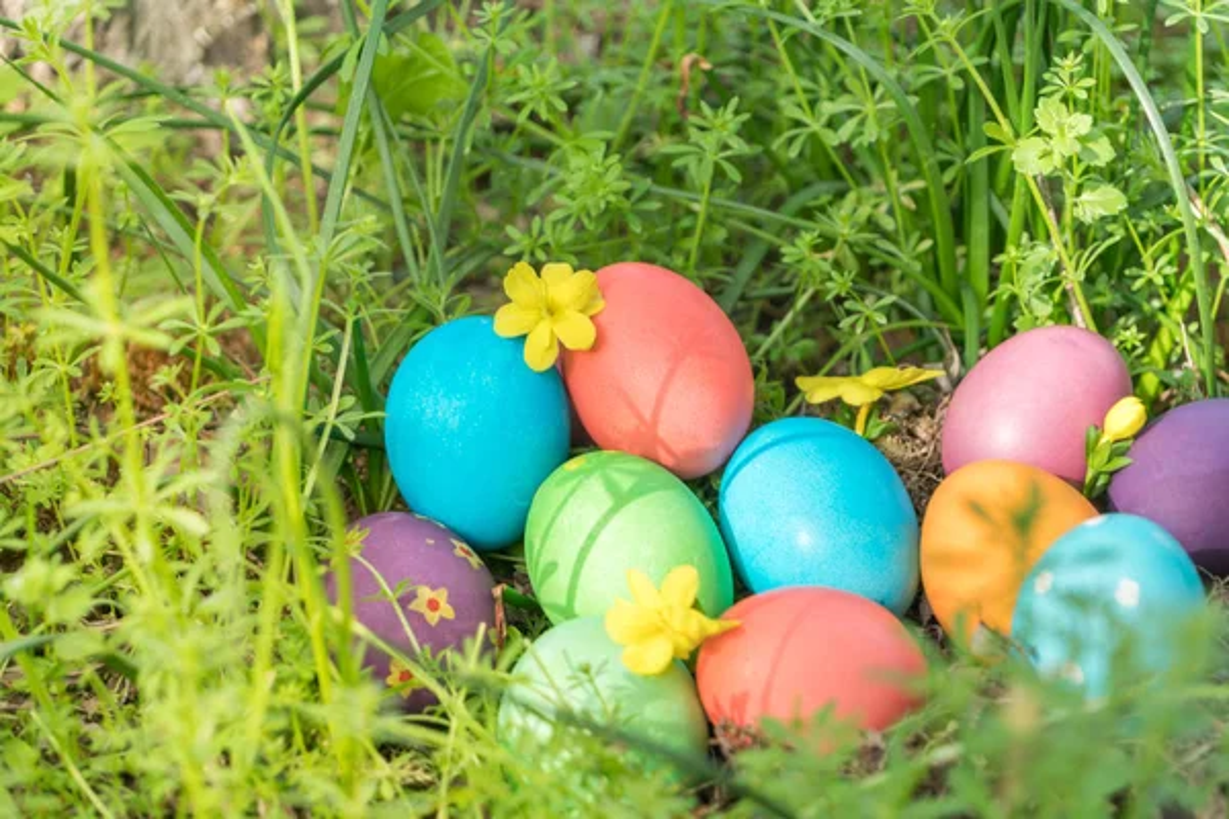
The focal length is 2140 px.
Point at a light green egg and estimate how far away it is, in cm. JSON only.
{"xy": [601, 695], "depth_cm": 46.1}
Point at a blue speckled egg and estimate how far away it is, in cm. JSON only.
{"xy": [474, 430], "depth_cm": 52.1}
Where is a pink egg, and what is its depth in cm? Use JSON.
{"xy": [662, 373], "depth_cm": 52.0}
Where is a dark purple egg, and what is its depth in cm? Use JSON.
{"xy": [418, 594], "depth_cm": 50.7}
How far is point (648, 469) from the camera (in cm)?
51.6
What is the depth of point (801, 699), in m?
0.46
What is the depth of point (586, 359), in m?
0.53
